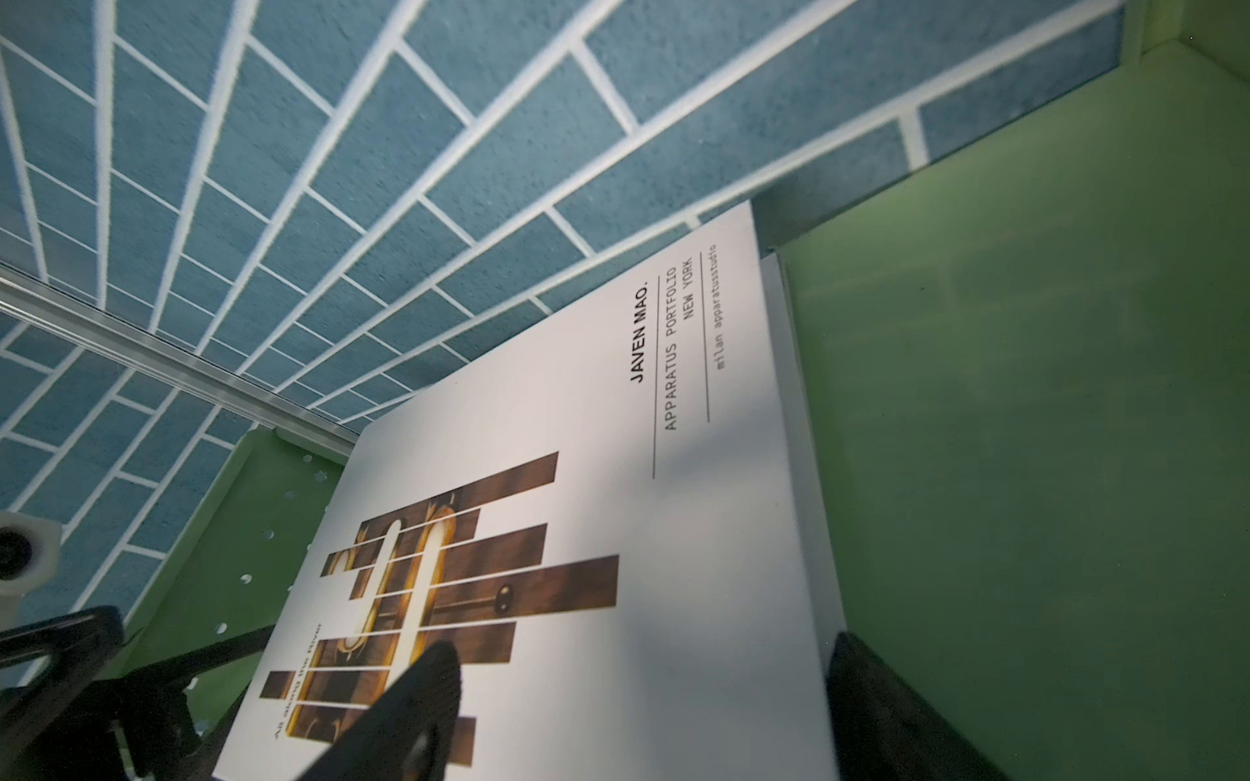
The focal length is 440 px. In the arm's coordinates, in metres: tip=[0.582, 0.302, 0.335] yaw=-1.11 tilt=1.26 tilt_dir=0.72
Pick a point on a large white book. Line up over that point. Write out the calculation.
Large white book: pixel (575, 516)
Going straight down, the gripper lands at: (678, 671)
Offset right in the picture ≈ -0.045 m
Offset up in the picture ≈ 0.054 m
Picture right, in the arm's axes = (cos(yaw), sin(yaw)) = (cos(-1.11), sin(-1.11)) = (0.445, -0.896)
Picture up, in the arm's axes = (-sin(yaw), cos(yaw)) = (0.896, 0.445)
Move = offset right * picture right + offset up * picture up = -0.045 * (0.445, -0.896) + 0.054 * (0.896, 0.445) = (0.028, 0.064) m
Target = tip + move = (0.582, 0.302) + (0.028, 0.064) = (0.610, 0.366) m
Length of the move = sqrt(0.028^2 + 0.064^2) = 0.070 m
Lined up to begin with (within 0.02 m)? 0.070 >= 0.02, so no
